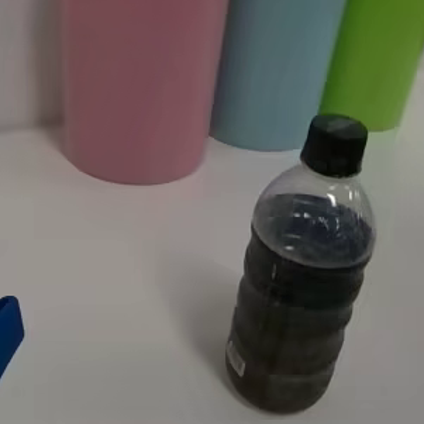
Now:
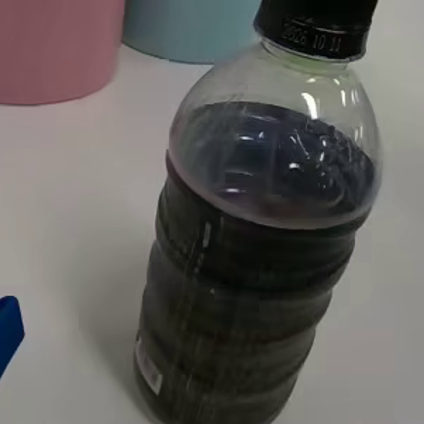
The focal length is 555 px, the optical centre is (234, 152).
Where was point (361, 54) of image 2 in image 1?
[358, 172]
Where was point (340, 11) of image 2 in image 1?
[344, 153]
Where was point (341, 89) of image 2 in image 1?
[349, 190]
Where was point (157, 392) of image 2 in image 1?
[241, 375]
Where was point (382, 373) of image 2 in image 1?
[396, 380]
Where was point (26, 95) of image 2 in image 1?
[142, 177]
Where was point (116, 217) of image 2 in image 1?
[209, 267]
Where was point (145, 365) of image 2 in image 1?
[234, 358]
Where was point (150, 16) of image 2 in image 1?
[230, 115]
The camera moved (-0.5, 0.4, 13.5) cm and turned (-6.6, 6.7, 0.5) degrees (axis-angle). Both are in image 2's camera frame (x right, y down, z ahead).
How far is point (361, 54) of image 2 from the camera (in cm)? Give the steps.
In image 1: (358, 172)
Lens distortion: small
With the camera's turn undone = (358, 172) rotated by (6.6, -6.7, -0.5) degrees = (291, 107)
Disparity in x = 291 - 361 = -70 px
Pixels from centre = 291 - 234 = 57 px
Depth = (focal length · move right - pixels from centre · move ahead) / disparity = (555 · (-0.5) - 57 · 13.5) / (-70) = (-277.5 - 769.5) / (-70) = -1047 / (-70) = 15.0 cm
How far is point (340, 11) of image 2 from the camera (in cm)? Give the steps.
In image 1: (344, 153)
Lens distortion: small
With the camera's turn undone = (344, 153) rotated by (6.6, -6.7, -0.5) degrees = (278, 89)
Disparity in y = 89 - 11 = 78 px
Pixels from centre = 89 - 152 = -63 px
Depth = (focal length · move down - pixels from centre · move ahead) / disparity = (555 · 0.4 - (-63) · 13.5) / 78 = (222 - (-850.5)) / 78 = 1072.5 / 78 = 13.8 cm
